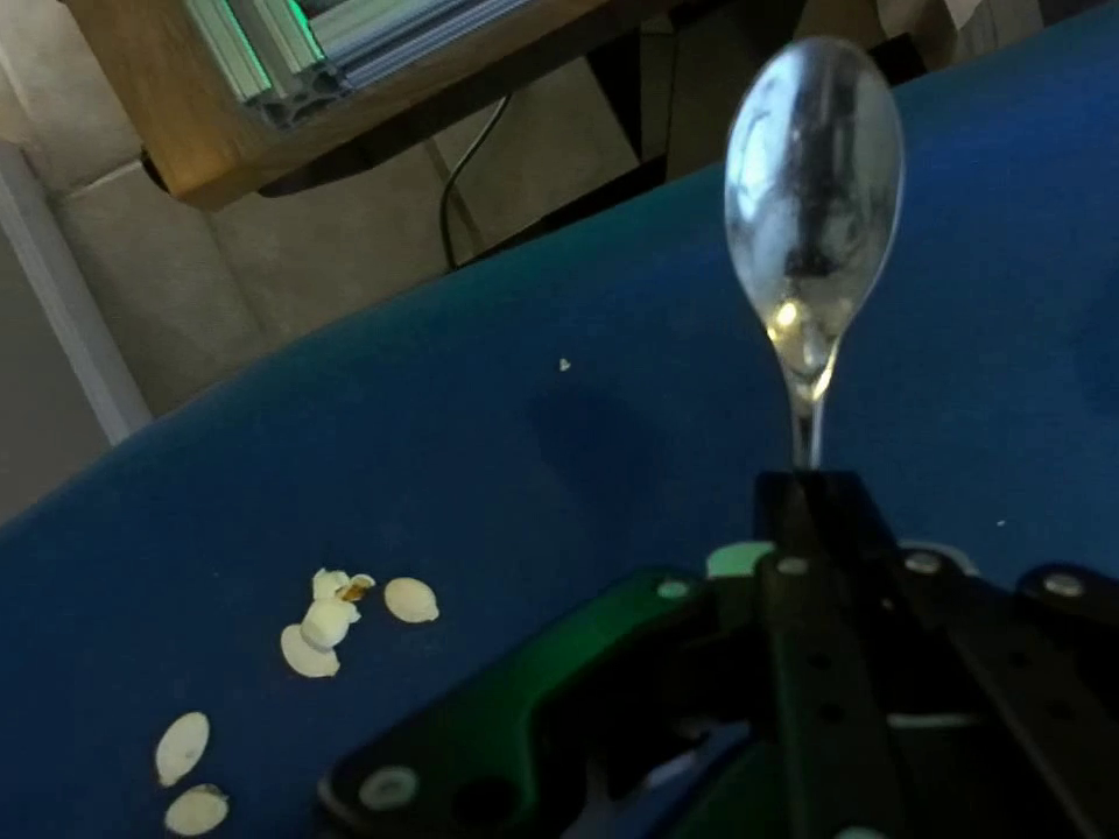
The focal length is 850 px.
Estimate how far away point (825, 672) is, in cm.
9.6
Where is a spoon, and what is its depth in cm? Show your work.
Location: (814, 188)
Edges: (729, 251), (891, 251)
Size in the image = 891 − 729 = 162 px
Real size ≈ 3.2 cm
Distance = focal length × real size / size in the image = 850 × 3.2 / 162 = 16.8 cm
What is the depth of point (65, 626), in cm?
26.7
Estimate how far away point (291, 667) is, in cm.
26.7
